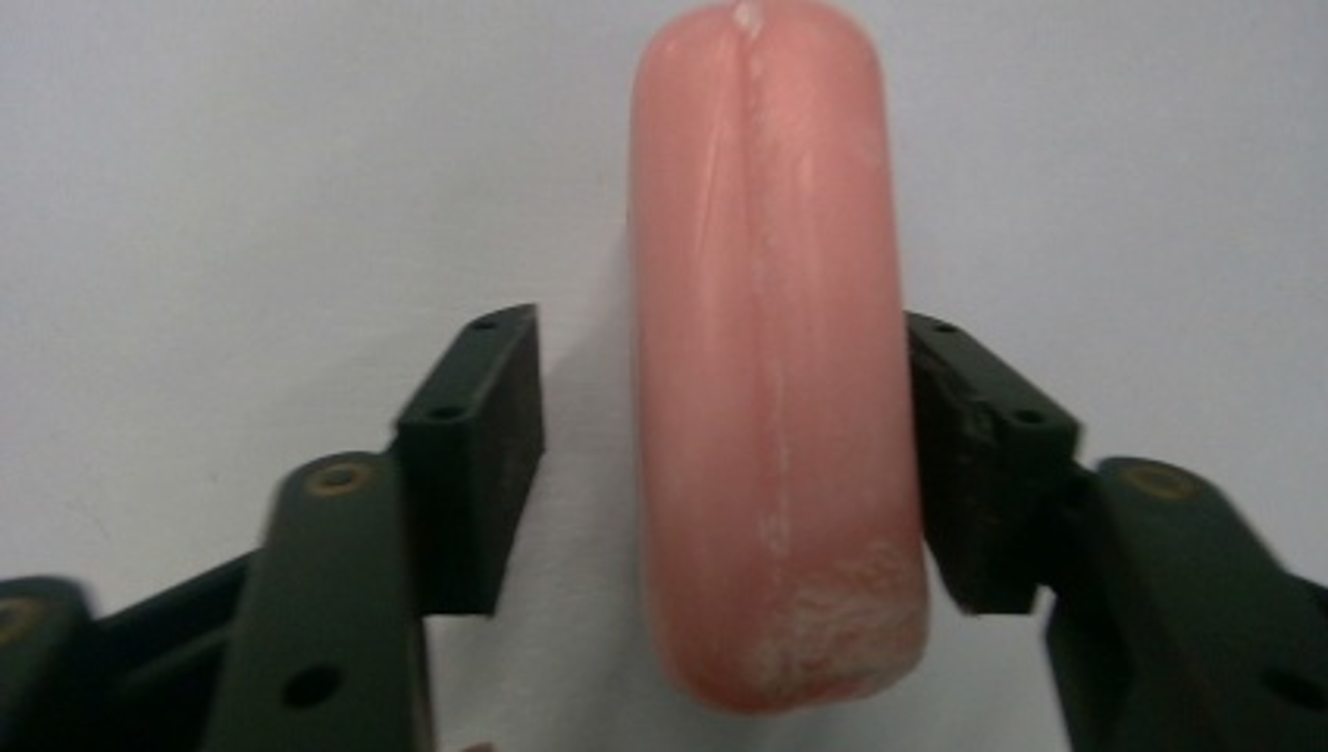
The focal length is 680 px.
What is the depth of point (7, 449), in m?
0.114
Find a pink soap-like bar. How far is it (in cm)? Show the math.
Pixel: (787, 581)
Edge pixels: (637, 366), (903, 343)
Span in pixels = √((903 − 637)² + (366 − 343)²) = 267 px
Physical span ≈ 2.8 cm
Distance = focal length × physical span / span in pixels = 680 × 2.8 / 267 = 7.1 cm
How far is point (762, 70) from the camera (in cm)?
7.5
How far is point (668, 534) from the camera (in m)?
0.070
